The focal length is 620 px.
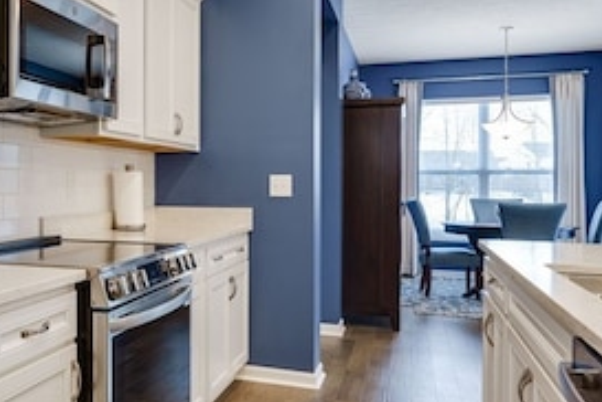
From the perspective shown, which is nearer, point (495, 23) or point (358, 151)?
point (358, 151)

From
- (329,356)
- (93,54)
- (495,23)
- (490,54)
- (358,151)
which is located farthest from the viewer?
(490,54)

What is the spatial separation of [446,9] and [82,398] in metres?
4.96

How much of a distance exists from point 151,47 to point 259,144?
3.02ft

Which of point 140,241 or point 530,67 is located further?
point 530,67

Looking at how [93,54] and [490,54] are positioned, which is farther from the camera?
[490,54]

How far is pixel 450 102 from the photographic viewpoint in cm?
821

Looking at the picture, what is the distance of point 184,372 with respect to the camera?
2.32m

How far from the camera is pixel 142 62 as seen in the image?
2.82 meters

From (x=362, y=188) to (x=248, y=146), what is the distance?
172 cm

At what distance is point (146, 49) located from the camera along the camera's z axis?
9.41ft

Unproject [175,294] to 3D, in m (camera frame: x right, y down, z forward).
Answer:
(-0.46, 0.33, 2.18)

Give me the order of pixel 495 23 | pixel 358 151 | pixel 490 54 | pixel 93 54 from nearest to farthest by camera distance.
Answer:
pixel 93 54 < pixel 358 151 < pixel 495 23 < pixel 490 54

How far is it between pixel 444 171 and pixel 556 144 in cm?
122

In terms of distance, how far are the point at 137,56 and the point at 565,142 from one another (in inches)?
247

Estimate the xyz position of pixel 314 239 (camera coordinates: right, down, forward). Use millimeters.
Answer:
(41, 212, 3580)

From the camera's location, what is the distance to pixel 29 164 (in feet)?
7.77

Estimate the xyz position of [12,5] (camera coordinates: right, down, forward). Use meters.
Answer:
(-0.84, -0.57, 1.67)

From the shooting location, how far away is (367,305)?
5159 millimetres

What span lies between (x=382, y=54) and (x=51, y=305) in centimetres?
653

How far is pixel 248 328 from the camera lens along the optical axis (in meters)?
3.61

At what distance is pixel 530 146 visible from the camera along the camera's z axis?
8.17 m

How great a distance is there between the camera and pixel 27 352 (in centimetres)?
143
